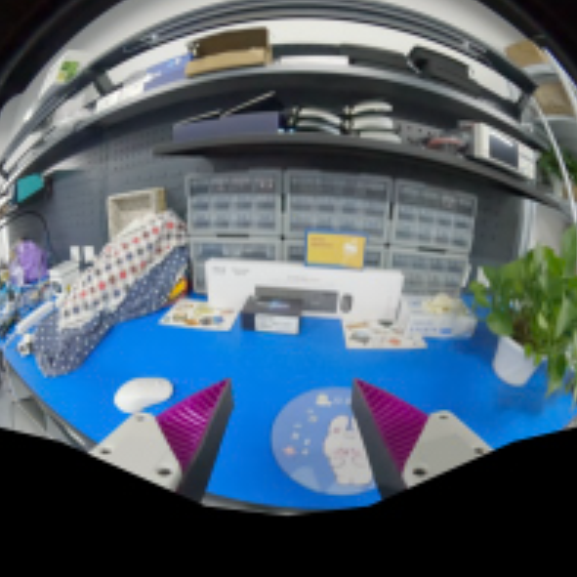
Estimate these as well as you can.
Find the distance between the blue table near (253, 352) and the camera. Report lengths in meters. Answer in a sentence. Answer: In camera coordinates, the blue table near (253, 352) has a depth of 0.545 m.
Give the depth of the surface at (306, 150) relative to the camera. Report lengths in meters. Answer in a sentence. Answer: From the viewpoint of this photo, the surface at (306, 150) is 0.684 m away.
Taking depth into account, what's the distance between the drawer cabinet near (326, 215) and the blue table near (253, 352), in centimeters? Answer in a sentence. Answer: The estimated distance from the blue table near (253, 352) to the drawer cabinet near (326, 215) is 39.3 cm.
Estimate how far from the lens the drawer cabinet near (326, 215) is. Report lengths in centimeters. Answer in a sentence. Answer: The drawer cabinet near (326, 215) appears at a camera distance of 65.3 cm.
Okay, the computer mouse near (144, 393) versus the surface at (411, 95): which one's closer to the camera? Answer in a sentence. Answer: Comparing the computer mouse near (144, 393) with the surface at (411, 95), the nearer to the camera is the computer mouse near (144, 393).
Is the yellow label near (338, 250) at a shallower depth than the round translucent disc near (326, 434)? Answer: No.
